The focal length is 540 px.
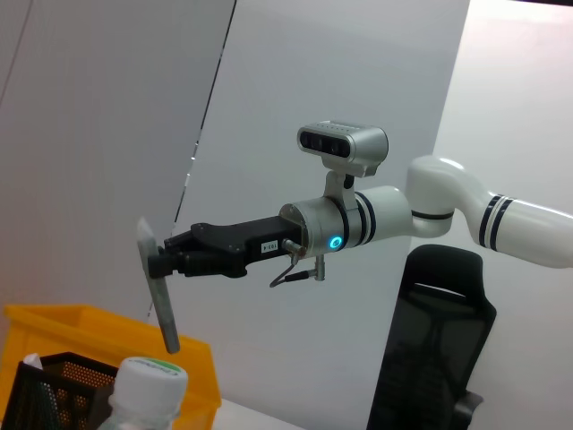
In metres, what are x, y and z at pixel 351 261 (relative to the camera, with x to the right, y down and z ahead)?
(0.117, 0.072, 0.897)

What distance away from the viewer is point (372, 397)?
0.875m

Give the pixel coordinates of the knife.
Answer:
(159, 300)

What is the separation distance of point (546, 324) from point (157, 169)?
217.3 cm

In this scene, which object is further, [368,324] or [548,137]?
[548,137]

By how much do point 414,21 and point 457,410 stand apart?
1.381 metres

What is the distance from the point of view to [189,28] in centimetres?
86.1

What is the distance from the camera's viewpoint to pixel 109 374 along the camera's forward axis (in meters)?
0.496

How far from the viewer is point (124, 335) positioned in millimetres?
676

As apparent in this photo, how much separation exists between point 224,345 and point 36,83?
0.508 metres

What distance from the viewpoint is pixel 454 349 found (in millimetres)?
2268

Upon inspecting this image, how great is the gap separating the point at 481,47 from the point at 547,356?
1.493 m

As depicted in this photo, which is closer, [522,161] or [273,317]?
[273,317]

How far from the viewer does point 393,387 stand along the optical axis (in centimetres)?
228.5

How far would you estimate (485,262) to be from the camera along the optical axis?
2.538 meters

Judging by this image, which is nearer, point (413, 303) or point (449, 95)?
point (413, 303)

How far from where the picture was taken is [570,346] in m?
2.423

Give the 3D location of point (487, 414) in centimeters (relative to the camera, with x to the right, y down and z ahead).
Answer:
(93.0, 88.5, 247.0)
